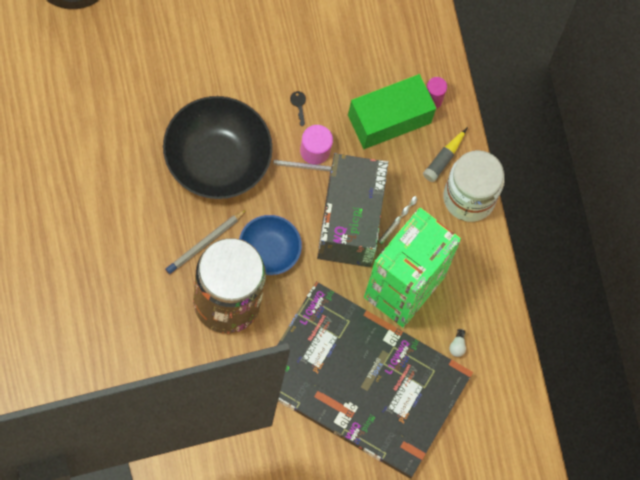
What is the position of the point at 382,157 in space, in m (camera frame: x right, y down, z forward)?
(0.082, -0.108, 3.185)

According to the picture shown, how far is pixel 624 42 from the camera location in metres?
3.686

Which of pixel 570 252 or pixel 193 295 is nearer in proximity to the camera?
pixel 193 295

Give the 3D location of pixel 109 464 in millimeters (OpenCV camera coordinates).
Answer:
(-248, 264, 2866)

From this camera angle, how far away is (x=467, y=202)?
309.5 cm

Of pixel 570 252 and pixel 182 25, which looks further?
pixel 570 252

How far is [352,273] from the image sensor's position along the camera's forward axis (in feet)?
10.279

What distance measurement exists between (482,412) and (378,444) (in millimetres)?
144

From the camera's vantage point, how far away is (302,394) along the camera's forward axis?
3062mm

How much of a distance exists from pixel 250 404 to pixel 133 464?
12.39 inches

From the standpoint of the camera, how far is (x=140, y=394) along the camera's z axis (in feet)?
8.502

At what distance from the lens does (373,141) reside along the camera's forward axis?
10.402 ft

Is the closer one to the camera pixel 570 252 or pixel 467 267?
pixel 467 267

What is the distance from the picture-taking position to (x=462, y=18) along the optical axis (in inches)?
165.43

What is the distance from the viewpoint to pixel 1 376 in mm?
3056

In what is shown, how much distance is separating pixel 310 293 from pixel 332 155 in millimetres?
197

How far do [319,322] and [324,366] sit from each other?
58 mm
